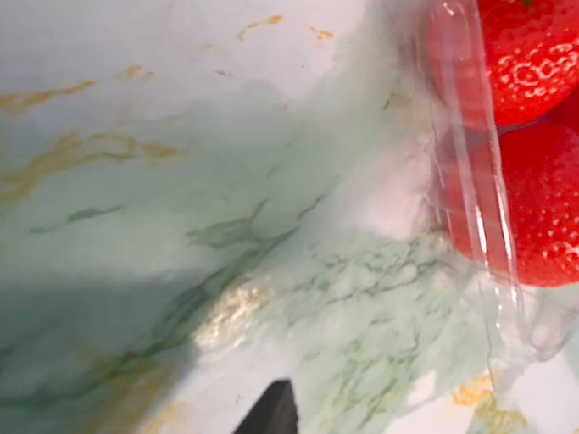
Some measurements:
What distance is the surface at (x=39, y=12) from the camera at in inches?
Roughly 3.7 in

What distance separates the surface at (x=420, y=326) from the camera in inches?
Roughly 6.0 in

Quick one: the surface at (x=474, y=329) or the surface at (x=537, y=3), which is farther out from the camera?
The surface at (x=474, y=329)

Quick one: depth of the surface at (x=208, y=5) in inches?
Roughly 4.2 in

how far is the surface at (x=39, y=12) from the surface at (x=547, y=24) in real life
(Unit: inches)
Roughly 3.9 in

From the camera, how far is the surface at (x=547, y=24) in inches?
Roughly 4.6 in

